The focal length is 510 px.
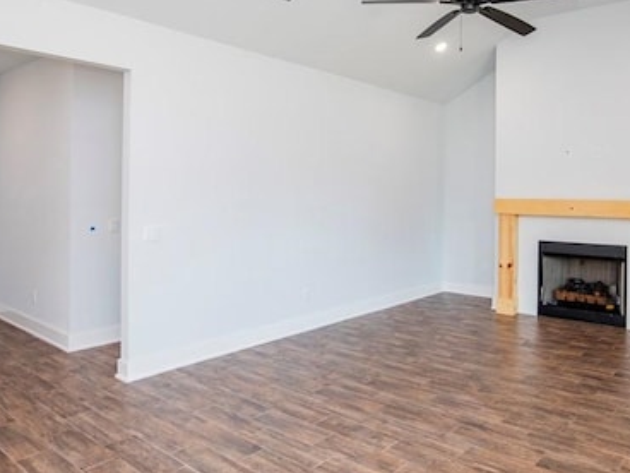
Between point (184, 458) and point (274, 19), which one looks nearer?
point (184, 458)

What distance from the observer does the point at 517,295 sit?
608 centimetres

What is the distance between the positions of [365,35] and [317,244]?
232 centimetres

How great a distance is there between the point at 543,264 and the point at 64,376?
496cm

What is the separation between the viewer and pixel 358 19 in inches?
190

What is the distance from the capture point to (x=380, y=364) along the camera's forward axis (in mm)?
4572

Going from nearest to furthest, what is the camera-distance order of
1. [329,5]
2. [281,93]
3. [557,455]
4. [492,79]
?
[557,455], [329,5], [281,93], [492,79]

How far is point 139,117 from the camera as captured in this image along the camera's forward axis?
434 centimetres

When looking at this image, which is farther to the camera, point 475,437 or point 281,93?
point 281,93

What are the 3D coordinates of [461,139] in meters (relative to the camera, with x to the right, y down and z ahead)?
(2.20, -1.45, 7.36)

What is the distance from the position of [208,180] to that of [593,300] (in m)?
4.36

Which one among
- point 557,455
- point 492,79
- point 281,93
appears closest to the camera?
point 557,455

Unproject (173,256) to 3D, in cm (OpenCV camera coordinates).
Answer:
(-116, 15, 464)

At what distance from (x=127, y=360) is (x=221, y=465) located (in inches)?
68.7

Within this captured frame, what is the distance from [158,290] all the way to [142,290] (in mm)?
129

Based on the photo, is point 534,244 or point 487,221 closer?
point 534,244

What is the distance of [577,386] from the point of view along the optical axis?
3780 mm

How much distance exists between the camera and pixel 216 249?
4938mm

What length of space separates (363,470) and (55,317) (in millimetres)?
3928

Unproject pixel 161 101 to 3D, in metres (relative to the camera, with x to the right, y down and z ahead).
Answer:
(-1.24, -1.13, 4.45)

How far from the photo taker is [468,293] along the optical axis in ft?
24.2

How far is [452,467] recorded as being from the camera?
2.82 meters

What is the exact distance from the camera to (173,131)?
14.9 feet
